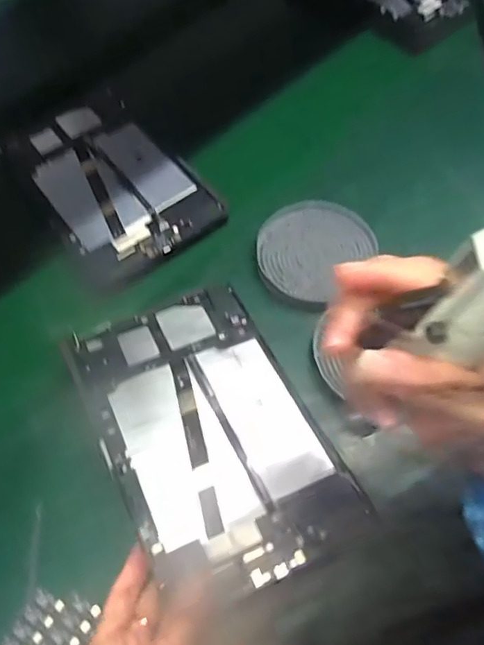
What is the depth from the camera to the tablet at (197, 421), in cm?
41.1
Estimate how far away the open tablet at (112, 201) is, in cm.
57.3
